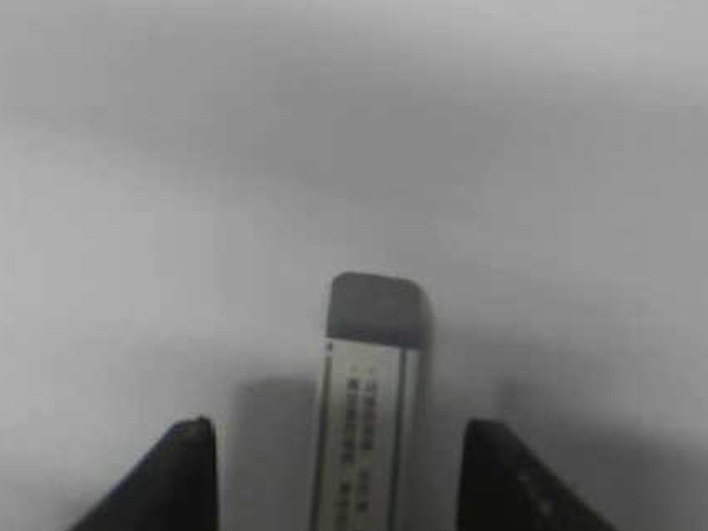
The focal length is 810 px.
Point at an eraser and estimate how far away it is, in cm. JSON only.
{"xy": [361, 472], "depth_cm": 12.7}
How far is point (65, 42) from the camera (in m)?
0.144
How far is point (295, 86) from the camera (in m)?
0.143
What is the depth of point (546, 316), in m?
0.139
